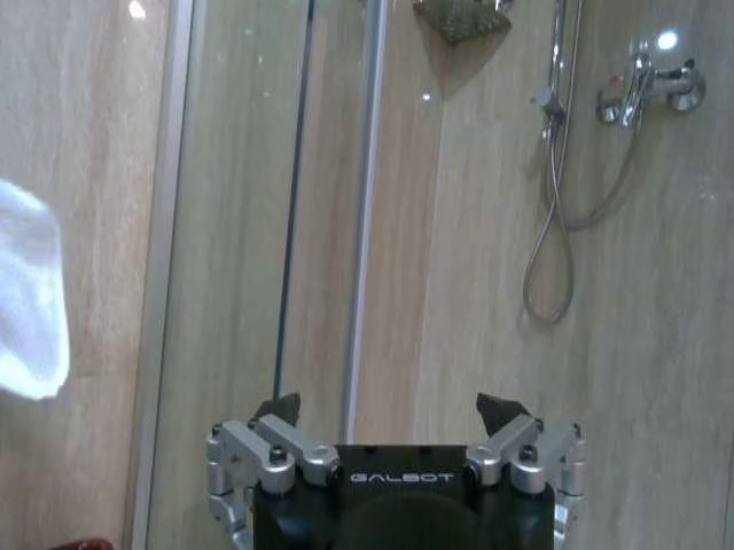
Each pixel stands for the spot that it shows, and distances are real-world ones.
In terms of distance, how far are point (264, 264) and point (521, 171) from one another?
2.961 feet

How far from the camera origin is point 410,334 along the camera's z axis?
4.249 ft

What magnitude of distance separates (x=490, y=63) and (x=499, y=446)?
1.264 m

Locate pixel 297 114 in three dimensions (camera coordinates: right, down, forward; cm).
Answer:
(-8.7, -14.7, 44.5)

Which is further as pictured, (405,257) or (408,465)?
(405,257)

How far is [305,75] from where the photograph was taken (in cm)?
44.3

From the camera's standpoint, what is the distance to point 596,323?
952 millimetres

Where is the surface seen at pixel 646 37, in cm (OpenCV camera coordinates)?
(67.8, -44.7, 92.0)

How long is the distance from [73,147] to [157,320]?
24.8cm

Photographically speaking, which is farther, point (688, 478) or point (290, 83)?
point (688, 478)

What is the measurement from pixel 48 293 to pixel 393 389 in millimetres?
911

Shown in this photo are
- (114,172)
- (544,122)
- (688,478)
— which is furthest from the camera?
(544,122)

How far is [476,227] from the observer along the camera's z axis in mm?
1211

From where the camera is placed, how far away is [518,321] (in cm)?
109.4

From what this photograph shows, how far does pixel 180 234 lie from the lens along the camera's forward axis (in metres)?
0.671

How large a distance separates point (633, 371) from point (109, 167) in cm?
114.9

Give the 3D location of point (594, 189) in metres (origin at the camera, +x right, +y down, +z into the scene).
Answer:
(0.585, -0.176, 0.975)

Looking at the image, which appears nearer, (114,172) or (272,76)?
(272,76)

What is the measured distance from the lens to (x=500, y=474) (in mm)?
136

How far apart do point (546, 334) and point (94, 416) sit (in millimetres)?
1050

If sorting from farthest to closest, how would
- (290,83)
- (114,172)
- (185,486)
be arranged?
(114,172)
(185,486)
(290,83)

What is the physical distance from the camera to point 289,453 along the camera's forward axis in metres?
0.139

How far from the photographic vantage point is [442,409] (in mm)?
1256
